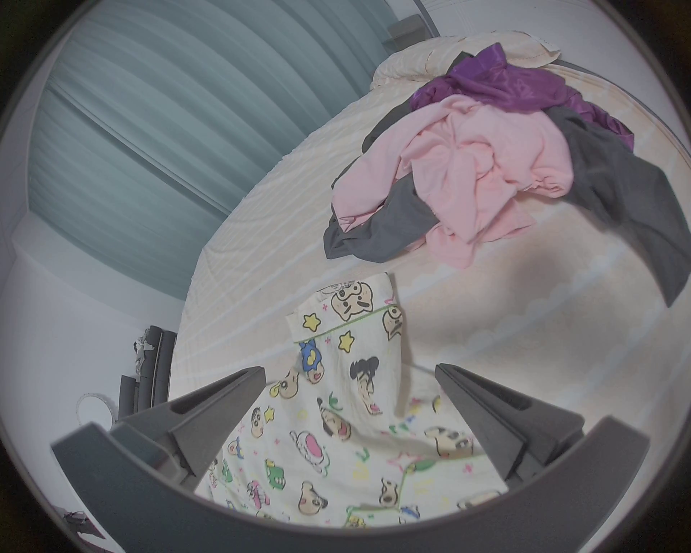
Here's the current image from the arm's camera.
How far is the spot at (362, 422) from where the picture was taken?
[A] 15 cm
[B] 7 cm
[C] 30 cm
A
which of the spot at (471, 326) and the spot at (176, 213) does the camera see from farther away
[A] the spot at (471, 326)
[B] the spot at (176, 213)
B
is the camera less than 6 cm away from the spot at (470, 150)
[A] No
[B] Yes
A
